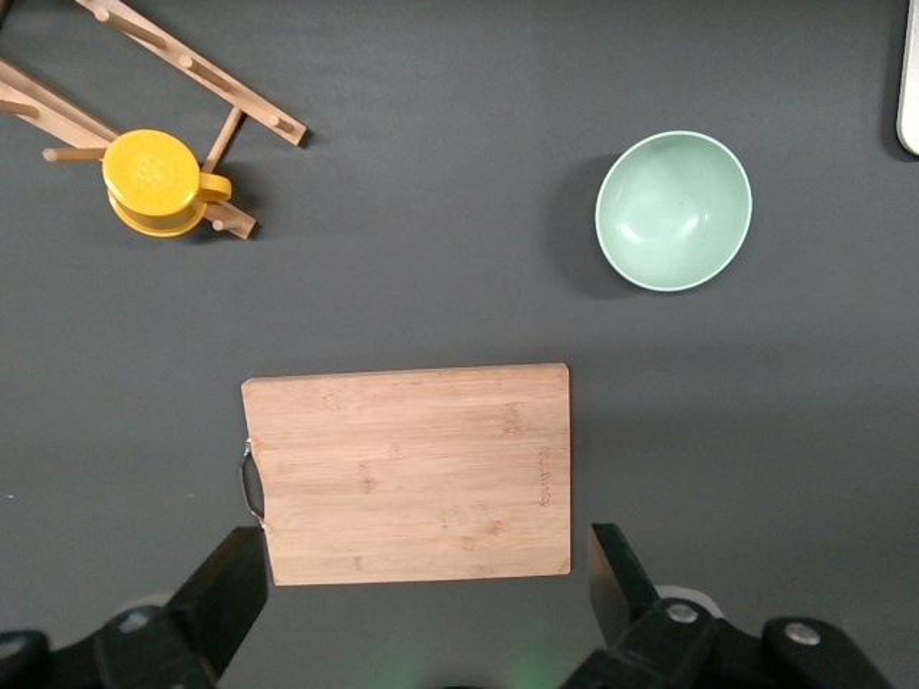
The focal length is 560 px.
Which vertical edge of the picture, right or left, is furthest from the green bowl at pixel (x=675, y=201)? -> left
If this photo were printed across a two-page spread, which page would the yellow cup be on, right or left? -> left
